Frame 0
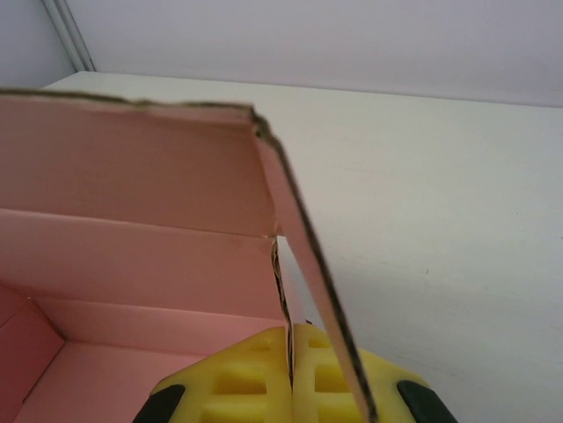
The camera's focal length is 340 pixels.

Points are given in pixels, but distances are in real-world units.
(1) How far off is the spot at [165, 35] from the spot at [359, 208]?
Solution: 46.4 cm
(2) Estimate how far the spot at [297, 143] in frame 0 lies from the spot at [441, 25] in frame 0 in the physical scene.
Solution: 21.1 cm
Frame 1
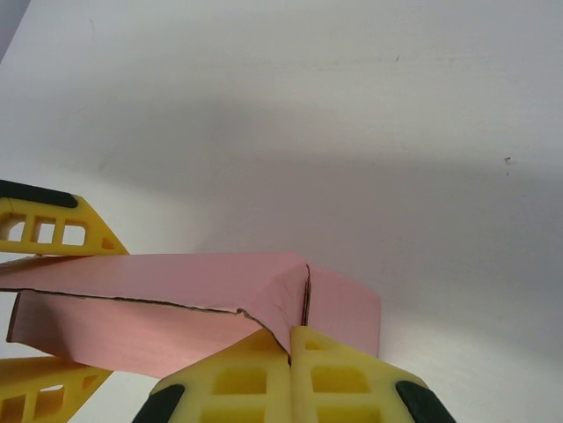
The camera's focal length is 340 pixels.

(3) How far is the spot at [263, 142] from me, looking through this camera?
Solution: 24.9 cm
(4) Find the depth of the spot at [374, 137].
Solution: 21.0 cm
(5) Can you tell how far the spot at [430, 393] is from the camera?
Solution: 6.1 cm
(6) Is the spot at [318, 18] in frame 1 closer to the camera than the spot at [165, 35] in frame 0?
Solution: yes
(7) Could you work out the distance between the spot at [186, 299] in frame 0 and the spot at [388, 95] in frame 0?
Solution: 39.6 cm
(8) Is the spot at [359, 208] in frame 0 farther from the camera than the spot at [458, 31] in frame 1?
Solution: yes
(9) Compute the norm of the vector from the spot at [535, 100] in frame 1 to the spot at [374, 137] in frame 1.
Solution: 8.2 cm
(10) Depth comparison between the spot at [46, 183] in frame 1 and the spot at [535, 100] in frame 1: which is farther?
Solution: the spot at [46, 183] in frame 1
